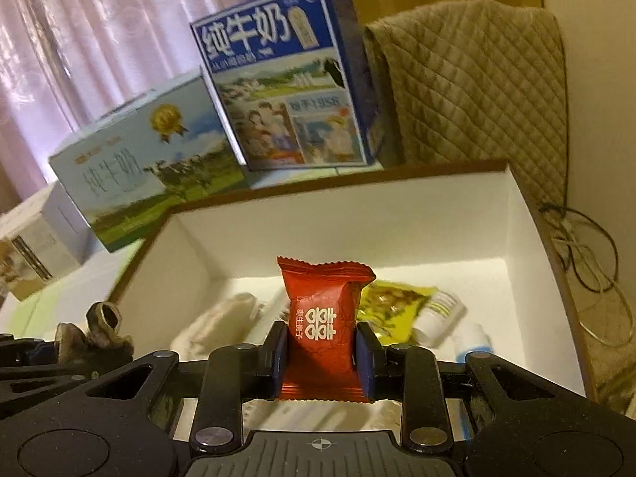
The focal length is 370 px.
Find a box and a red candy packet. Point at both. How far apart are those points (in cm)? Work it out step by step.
Box: pixel (285, 58), depth ≈ 45.3 cm
Red candy packet: pixel (322, 294), depth ≈ 14.0 cm
Difference across the image ≈ 27.6 cm
Depth difference = 45.3 - 14.0 = 31.3 cm
Distance = √(difference across the image² + depth difference²) = √(27.6² + 31.3²) = 41.7 cm
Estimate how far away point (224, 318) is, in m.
0.30
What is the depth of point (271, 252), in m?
0.39
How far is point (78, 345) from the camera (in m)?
0.18
